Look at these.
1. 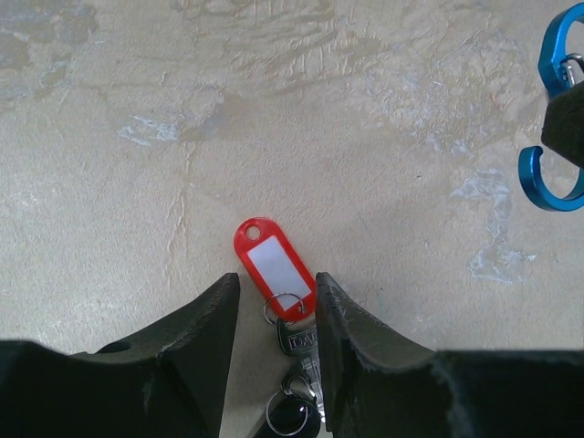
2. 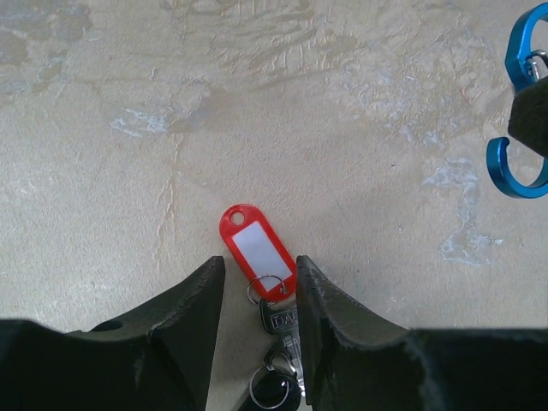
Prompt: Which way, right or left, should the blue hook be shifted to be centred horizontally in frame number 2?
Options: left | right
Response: left

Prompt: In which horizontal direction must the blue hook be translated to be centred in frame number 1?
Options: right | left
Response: left

